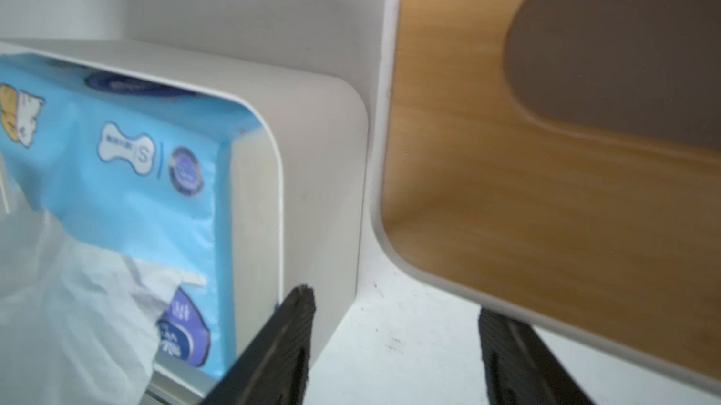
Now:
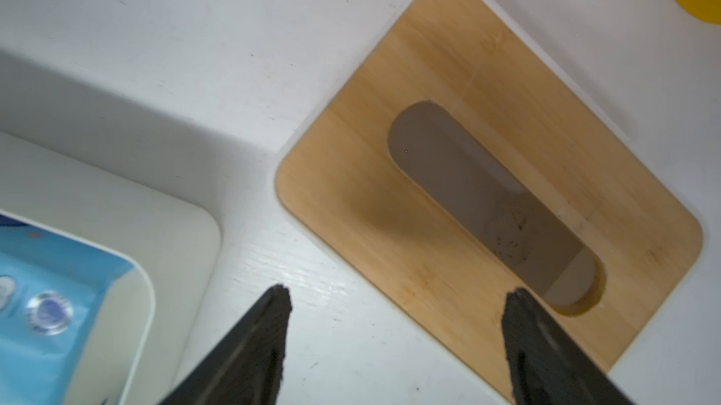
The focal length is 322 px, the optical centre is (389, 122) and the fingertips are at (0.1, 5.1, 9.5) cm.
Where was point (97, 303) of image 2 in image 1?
[223, 159]
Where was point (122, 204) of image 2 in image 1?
[251, 73]
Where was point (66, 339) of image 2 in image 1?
[207, 201]
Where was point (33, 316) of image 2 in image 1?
[175, 176]
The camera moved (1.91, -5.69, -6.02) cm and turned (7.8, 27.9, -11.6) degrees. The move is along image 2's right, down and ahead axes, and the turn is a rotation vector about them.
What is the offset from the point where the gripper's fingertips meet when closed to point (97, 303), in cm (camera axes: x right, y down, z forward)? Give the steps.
In image 1: (223, 159)
Lens distortion: small
Corrected for the turn = (223, 159) rotated by (-7.8, -27.9, 11.6) degrees = (-97, 162)
Parallax in x = -97 − 97 = -194 px
Pixels from centre = -97 − 389 = -486 px
Depth = (focal length × move right − pixels from centre × move ahead) / parallax = (322 × 1.91 − (-486) × (-6.02)) / (-194) = (615.02 − 2925.72) / (-194) = -2310.7 / (-194) = 11.9 cm
Right of the camera ≈ -10.9 cm
Down from the camera ≈ 6.2 cm
Offset = (right, down, depth) − fingertips = (-10.9, 6.2, 11.9) − (0.1, 5.1, 9.5) = (-11.0, 1.1, 2.4) cm
Between the fingers? no
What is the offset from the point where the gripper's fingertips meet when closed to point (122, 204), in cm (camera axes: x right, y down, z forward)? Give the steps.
In image 1: (251, 73)
Lens distortion: small
Corrected for the turn = (251, 73) rotated by (-7.8, -27.9, 11.6) degrees = (16, 48)
Parallax in y = 48 − 204 = -156 px
Pixels from centre = 48 − 122 = -74 px
Depth = (focal length × move down − pixels from centre × move ahead) / parallax = (322 × (-5.69) − (-74) × (-6.02)) / (-156) = (-1832.18 − 445.48) / (-156) = -2277.66 / (-156) = 14.6 cm
Right of the camera ≈ -12.2 cm
Down from the camera ≈ 3.5 cm
Offset = (right, down, depth) − fingertips = (-12.2, 3.5, 14.6) − (0.1, 5.1, 9.5) = (-12.3, -1.6, 5.1) cm
Between the fingers? no
